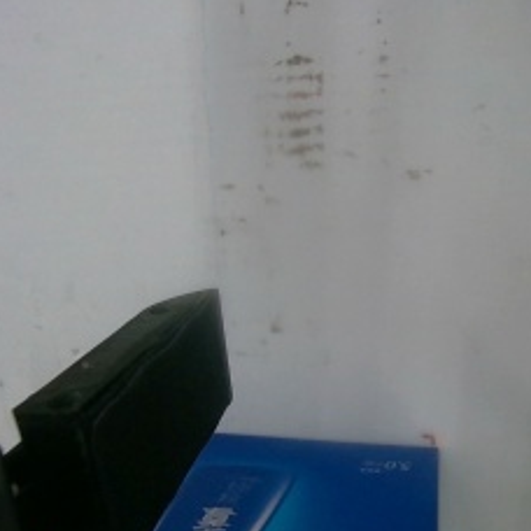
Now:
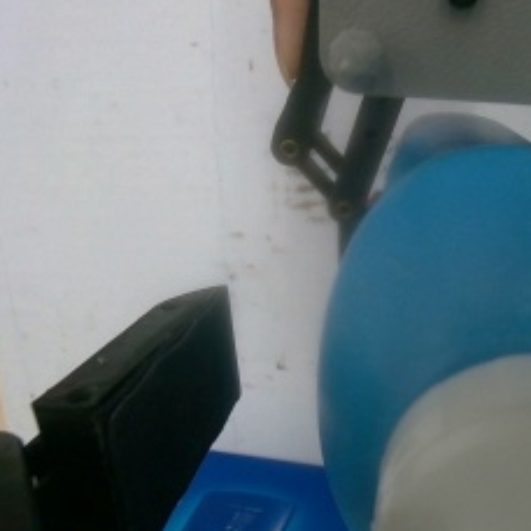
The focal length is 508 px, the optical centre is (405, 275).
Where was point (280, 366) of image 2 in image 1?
[275, 329]
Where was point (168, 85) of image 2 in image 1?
[156, 33]
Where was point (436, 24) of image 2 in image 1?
out of view
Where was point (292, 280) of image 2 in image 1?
[286, 232]
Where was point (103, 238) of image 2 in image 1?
[85, 199]
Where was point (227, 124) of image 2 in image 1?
[217, 71]
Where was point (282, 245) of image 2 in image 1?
[276, 195]
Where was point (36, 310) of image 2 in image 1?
[9, 285]
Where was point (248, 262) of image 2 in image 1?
[239, 215]
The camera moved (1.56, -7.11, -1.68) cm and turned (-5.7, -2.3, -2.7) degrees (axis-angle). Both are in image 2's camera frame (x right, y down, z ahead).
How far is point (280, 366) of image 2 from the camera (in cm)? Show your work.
Match in image 1: (275, 329)
Lens distortion: small
Corrected for the turn = (275, 329) rotated by (5.7, 2.3, 2.7) degrees = (296, 272)
Parallax in y = 272 - 366 = -94 px
Pixels from centre = 272 - 275 = -3 px
Depth = (focal length * move down - pixels from centre * move ahead) / parallax = (508 * (-7.11) - (-3) * (-1.68)) / (-94) = (-3611.88 - 5.04) / (-94) = -3616.92 / (-94) = 38.5 cm
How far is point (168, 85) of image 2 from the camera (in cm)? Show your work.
Match in image 1: (156, 33)
Lens distortion: small
Corrected for the turn = (156, 33) rotated by (5.7, 2.3, 2.7) degrees = (181, -39)
Parallax in y = -39 - 85 = -124 px
Pixels from centre = -39 - 275 = -314 px
Depth = (focal length * move down - pixels from centre * move ahead) / parallax = (508 * (-7.11) - (-314) * (-1.68)) / (-124) = (-3611.88 - 527.52) / (-124) = -4139.4 / (-124) = 33.4 cm
